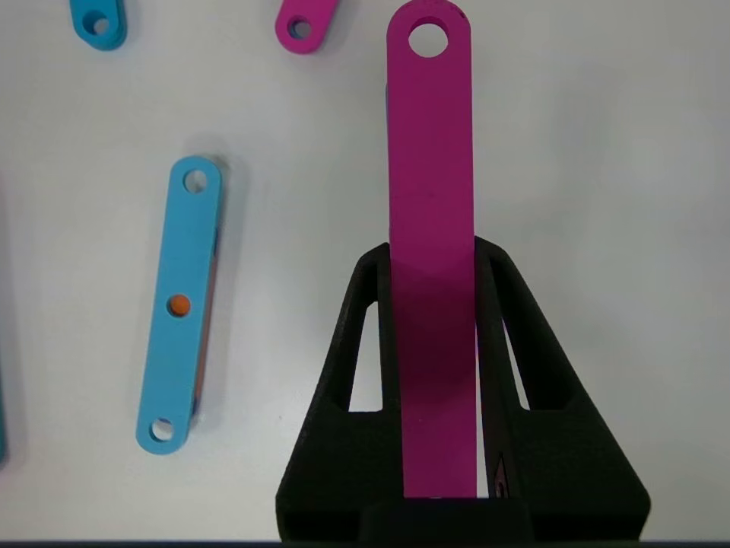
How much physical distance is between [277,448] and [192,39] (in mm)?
178

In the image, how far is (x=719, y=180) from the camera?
0.711ft

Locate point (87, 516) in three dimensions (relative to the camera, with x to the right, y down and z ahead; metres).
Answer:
(-0.118, 0.103, 0.215)

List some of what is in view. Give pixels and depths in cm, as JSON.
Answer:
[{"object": "blue bar", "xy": [176, 305], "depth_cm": 20.6}, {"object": "pink bar", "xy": [431, 151], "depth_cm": 12.4}]

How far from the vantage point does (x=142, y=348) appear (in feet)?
0.703

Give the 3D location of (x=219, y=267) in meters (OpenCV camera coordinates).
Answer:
(-0.061, -0.003, 0.214)

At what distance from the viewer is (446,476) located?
5.16 inches

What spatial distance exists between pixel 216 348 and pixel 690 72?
244mm

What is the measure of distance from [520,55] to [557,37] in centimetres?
1.9

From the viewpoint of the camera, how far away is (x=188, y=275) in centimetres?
20.2

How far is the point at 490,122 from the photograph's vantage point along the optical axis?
21.5cm

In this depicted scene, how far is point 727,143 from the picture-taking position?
8.54 inches

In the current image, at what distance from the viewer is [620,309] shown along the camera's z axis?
0.709ft

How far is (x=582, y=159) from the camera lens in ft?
0.707

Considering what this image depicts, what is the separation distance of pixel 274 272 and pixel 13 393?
12.0 centimetres
